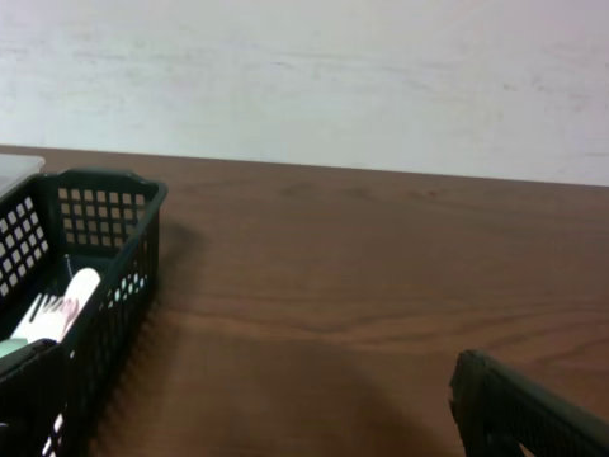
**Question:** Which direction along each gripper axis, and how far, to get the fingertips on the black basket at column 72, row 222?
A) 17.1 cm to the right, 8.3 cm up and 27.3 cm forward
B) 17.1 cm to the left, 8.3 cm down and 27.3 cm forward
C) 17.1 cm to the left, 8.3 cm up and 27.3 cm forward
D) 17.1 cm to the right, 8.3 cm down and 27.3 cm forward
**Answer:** B) 17.1 cm to the left, 8.3 cm down and 27.3 cm forward

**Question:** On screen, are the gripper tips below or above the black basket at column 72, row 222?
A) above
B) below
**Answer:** B) below

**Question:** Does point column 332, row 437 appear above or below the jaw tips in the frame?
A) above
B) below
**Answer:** B) below

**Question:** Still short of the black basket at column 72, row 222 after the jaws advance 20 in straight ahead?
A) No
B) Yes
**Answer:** A) No

